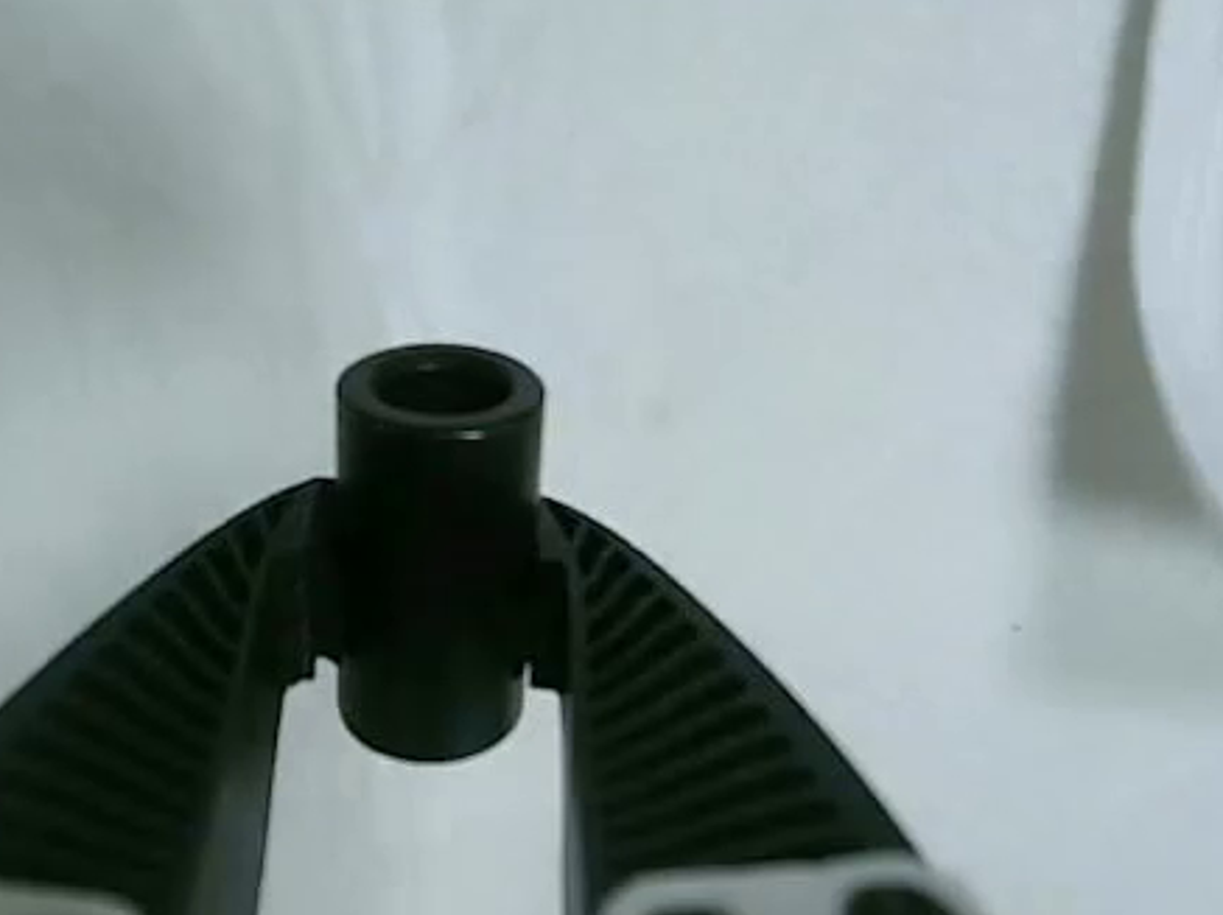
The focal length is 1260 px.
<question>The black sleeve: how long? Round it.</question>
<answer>5cm</answer>
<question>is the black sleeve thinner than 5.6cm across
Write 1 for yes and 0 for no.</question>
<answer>1</answer>
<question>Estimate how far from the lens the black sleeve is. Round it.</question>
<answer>13cm</answer>
